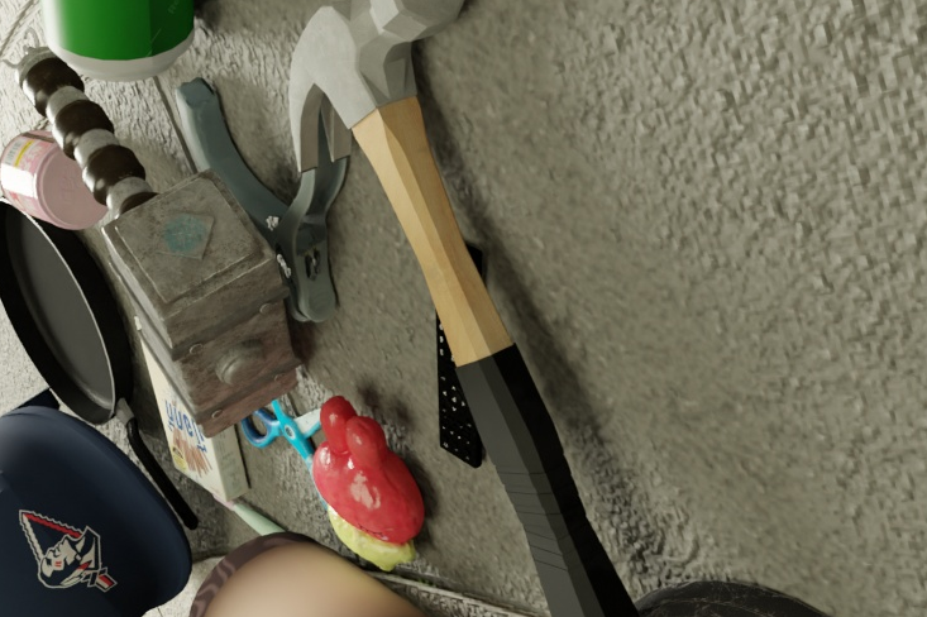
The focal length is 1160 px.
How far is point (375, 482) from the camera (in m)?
0.72
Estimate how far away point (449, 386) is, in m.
0.62
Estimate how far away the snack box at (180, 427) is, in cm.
92.9
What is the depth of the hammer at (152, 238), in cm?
75.9
